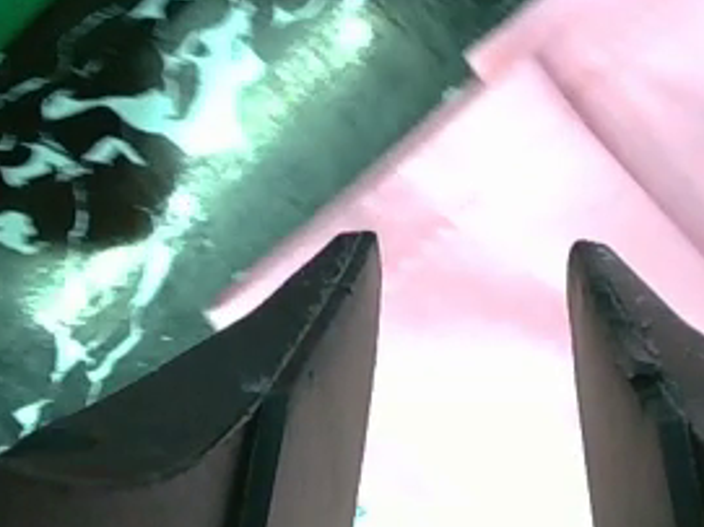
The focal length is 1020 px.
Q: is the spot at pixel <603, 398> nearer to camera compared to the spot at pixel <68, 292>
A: Yes.
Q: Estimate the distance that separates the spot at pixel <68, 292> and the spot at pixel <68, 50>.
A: 6.1 centimetres.
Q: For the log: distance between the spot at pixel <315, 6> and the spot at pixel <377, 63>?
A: 2.0 centimetres.
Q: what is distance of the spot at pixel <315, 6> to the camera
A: 24.1 centimetres.
